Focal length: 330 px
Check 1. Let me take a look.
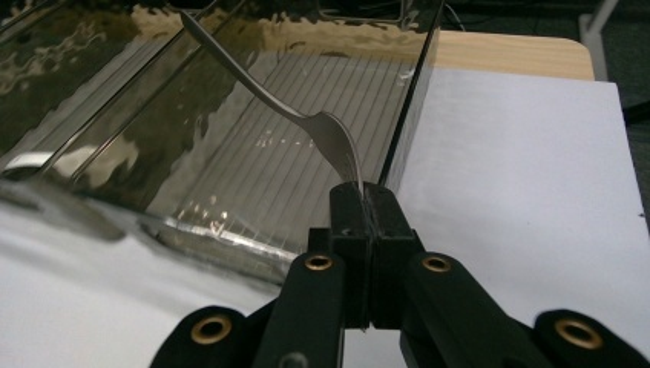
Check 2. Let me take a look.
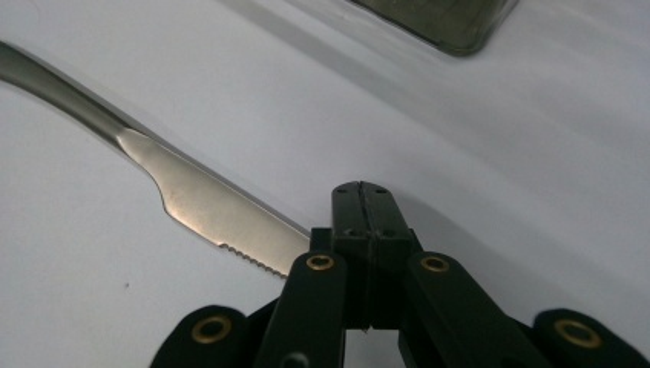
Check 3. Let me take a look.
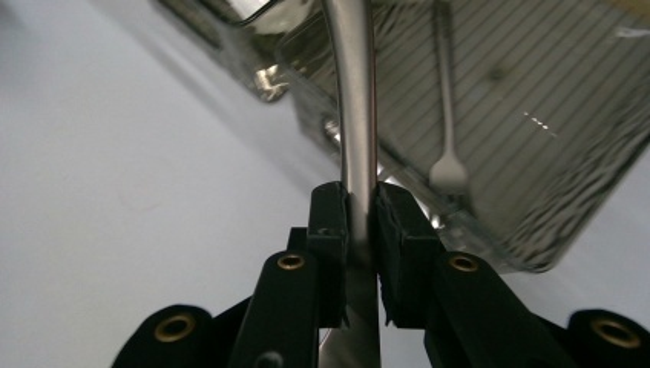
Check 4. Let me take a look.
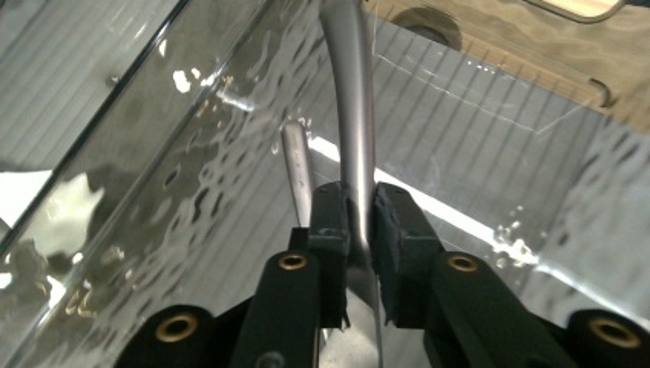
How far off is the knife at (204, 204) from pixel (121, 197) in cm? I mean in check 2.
3.5 cm.
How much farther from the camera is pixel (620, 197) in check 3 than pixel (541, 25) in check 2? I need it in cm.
8.1 cm.
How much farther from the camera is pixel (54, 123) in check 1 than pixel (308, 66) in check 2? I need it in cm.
18.9 cm.
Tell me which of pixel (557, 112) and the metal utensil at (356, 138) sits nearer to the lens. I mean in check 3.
The metal utensil at (356, 138).
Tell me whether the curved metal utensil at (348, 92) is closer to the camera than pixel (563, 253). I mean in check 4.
Yes.
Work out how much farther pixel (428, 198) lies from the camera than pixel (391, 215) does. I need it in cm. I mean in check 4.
9.1 cm.
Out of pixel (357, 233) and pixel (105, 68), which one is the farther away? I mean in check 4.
Pixel (105, 68).
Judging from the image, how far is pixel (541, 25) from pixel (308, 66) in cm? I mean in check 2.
8.9 cm.
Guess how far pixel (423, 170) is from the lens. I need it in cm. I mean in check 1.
23.6 cm.
